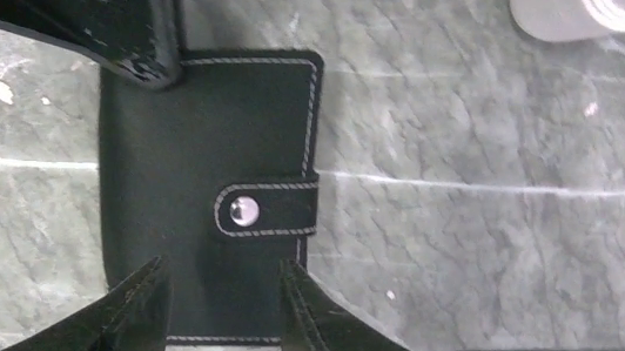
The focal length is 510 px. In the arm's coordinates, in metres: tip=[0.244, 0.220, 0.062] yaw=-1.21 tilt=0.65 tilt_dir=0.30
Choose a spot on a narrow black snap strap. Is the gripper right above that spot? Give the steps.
Narrow black snap strap: pixel (264, 208)
Where the gripper would land: (221, 244)
Offset right in the picture ≈ 0.015 m
Offset up in the picture ≈ 0.012 m
Picture right, in the arm's axes = (cos(yaw), sin(yaw)) = (cos(-1.21), sin(-1.21)) = (0.353, -0.936)
Picture up, in the arm's axes = (-sin(yaw), cos(yaw)) = (0.936, 0.353)
Move = offset right × picture right + offset up × picture up = 0.015 × (0.353, -0.936) + 0.012 × (0.936, 0.353) = (0.017, -0.010) m
Goal = tip + move = (0.244, 0.220) + (0.017, -0.010) = (0.261, 0.210) m
Distance to move = √(0.017² + (-0.010)²) = 0.01972 m
Lined up (within 0.02 m)? 0.01972 < 0.02, so yes
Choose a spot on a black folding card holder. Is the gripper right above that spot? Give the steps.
Black folding card holder: pixel (206, 143)
Where the gripper would land: (221, 244)
Offset right in the picture ≈ -0.004 m
Offset up in the picture ≈ 0.035 m
Picture right, in the arm's axes = (cos(yaw), sin(yaw)) = (cos(-1.21), sin(-1.21)) = (0.353, -0.936)
Picture up, in the arm's axes = (-sin(yaw), cos(yaw)) = (0.936, 0.353)
Move = offset right × picture right + offset up × picture up = -0.004 × (0.353, -0.936) + 0.035 × (0.936, 0.353) = (0.031, 0.016) m
Goal = tip + move = (0.244, 0.220) + (0.031, 0.016) = (0.275, 0.236) m
Distance to move = √(0.031² + 0.016²) = 0.035 m
Lined up (within 0.02 m)? 0.035 ≥ 0.02, so no
